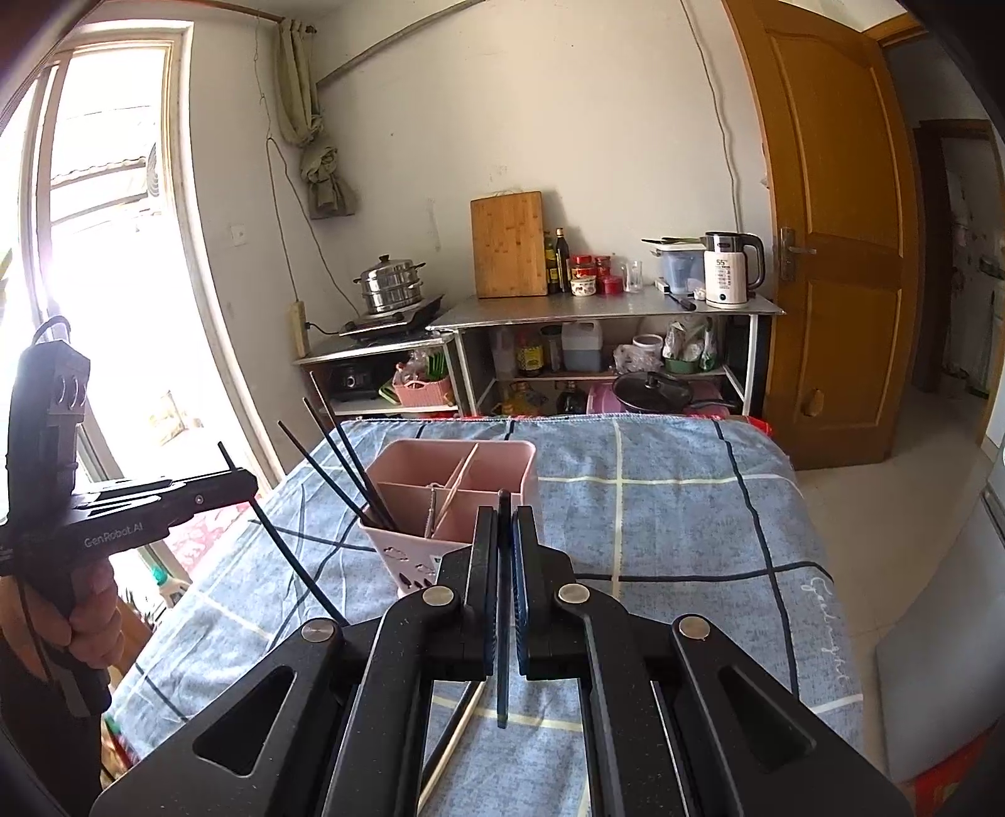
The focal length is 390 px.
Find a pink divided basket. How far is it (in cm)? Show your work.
Position in the image: (406, 472)
Edge pixels: (372, 541), (514, 441)
Apparent size = √((514 - 372)² + (541 - 441)²) = 174 px
Physical size ≈ 15.4 cm
Depth = focal length × physical size / apparent size = 390 × 15.4 / 174 = 34.5 cm
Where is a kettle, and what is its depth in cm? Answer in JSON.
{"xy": [727, 285], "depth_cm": 98.3}
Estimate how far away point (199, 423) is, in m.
2.905
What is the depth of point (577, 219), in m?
1.403
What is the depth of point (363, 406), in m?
1.562
